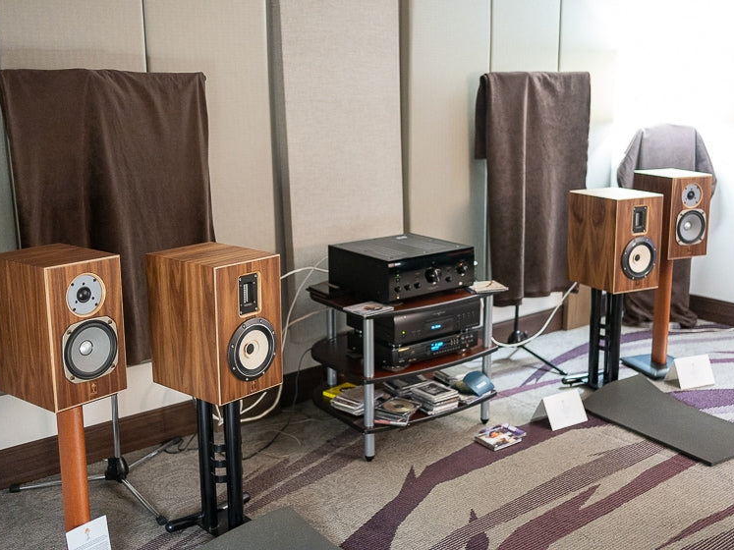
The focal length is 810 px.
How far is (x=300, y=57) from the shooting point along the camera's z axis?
9.88ft

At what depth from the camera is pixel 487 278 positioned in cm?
386

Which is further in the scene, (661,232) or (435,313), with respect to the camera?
(661,232)

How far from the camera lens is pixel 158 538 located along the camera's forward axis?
7.81ft

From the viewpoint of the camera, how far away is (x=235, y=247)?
2.36 meters

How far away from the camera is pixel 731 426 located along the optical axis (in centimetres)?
301

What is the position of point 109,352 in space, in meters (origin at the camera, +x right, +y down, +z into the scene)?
(-0.67, 0.20, 2.11)

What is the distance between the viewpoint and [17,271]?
202 centimetres

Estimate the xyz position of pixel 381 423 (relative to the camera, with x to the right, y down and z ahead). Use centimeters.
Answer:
(5, 52, 283)

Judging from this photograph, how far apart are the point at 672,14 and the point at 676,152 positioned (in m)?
0.73

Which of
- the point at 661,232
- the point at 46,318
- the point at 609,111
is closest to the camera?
the point at 46,318

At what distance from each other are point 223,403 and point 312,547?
48cm

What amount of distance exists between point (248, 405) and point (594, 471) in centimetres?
133

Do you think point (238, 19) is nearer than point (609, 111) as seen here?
Yes

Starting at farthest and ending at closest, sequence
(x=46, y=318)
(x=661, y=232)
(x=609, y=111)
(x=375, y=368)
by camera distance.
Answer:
(x=609, y=111) → (x=661, y=232) → (x=375, y=368) → (x=46, y=318)

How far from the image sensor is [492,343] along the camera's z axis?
321 cm

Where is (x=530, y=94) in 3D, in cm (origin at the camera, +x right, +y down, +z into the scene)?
(74, -81, 365)

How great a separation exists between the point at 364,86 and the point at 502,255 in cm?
104

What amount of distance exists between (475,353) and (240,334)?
112cm

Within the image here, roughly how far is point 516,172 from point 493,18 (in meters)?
0.69

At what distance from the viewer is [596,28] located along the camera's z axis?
156 inches

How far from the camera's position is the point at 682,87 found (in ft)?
13.8

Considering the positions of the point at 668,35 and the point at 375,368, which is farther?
the point at 668,35
